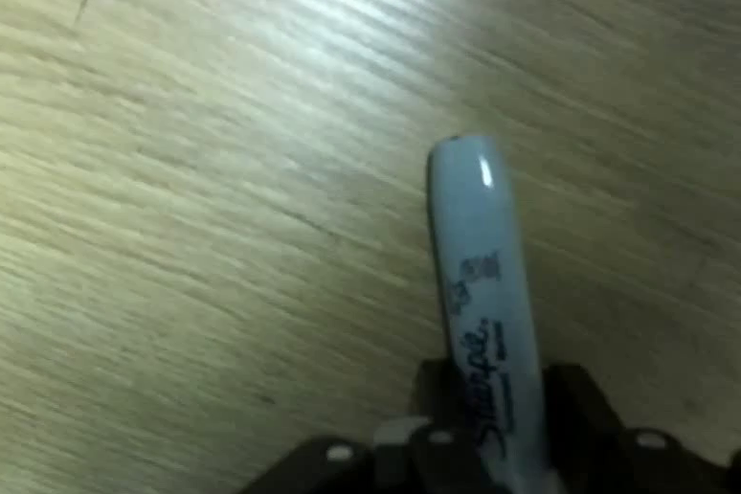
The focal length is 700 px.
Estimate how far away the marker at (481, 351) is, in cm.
16.7
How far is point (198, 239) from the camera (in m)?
0.167
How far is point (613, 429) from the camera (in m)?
0.137
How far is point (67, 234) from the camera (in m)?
0.166
